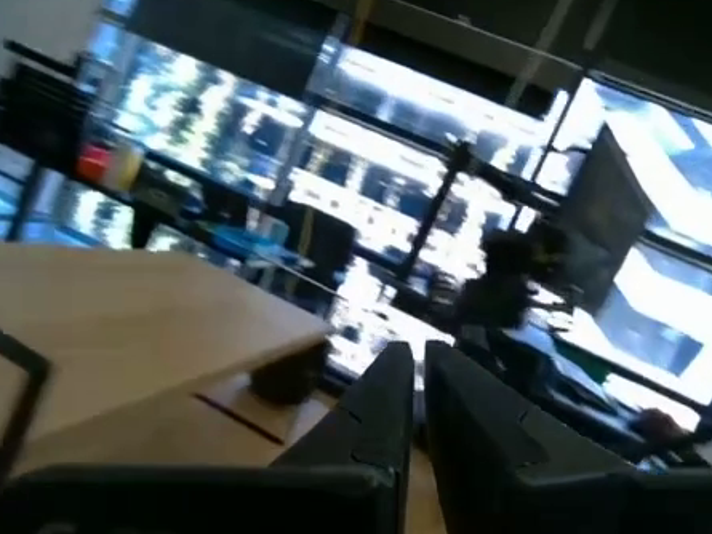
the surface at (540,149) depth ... 10.2 feet
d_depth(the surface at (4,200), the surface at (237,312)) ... 8.9 feet
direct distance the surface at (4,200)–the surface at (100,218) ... 2.5 feet
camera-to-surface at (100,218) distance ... 9.5 feet
